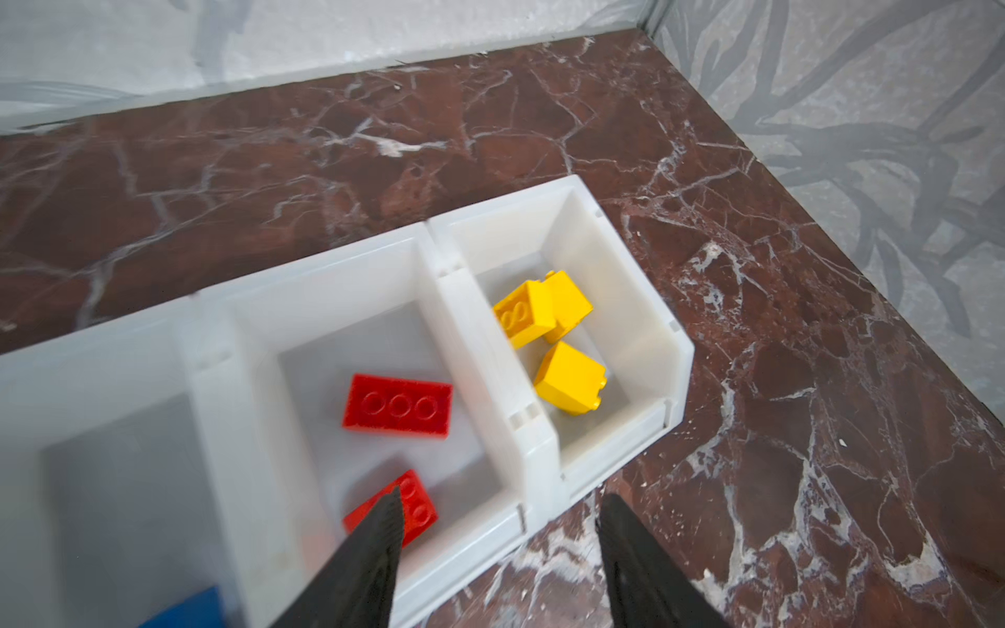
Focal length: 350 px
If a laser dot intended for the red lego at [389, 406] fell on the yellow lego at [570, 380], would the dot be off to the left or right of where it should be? right
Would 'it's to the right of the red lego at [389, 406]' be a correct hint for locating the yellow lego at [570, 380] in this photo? yes
